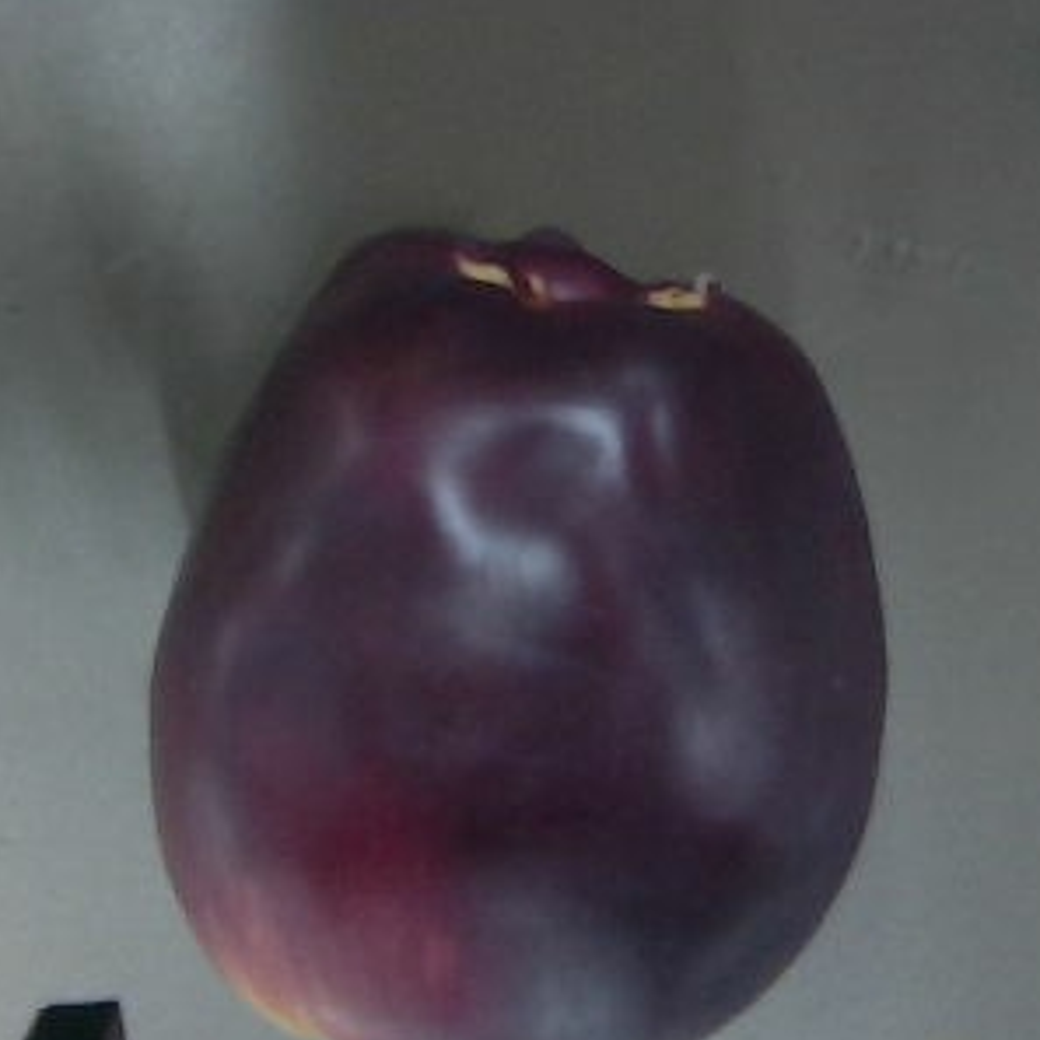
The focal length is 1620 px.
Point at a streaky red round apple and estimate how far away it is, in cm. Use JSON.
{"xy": [520, 684], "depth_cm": 16.2}
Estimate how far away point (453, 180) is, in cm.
18.8
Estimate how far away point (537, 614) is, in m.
0.161
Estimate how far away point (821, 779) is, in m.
0.176
